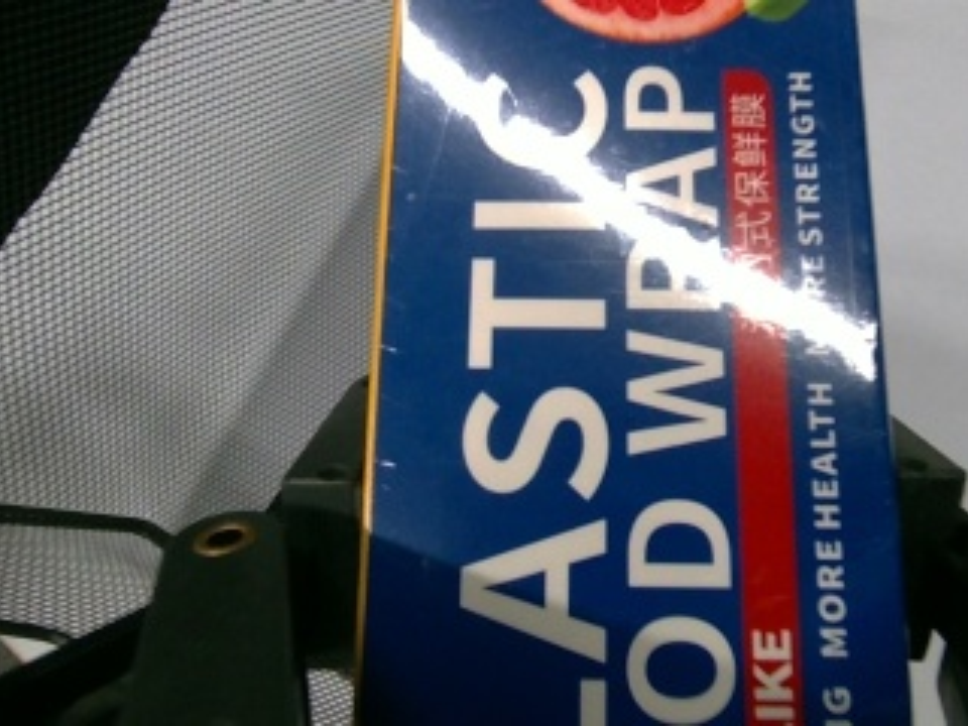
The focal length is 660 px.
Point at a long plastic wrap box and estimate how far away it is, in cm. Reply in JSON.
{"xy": [624, 376], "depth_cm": 7.0}
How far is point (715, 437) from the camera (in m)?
0.068
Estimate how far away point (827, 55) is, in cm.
7.3
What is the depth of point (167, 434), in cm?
31.8
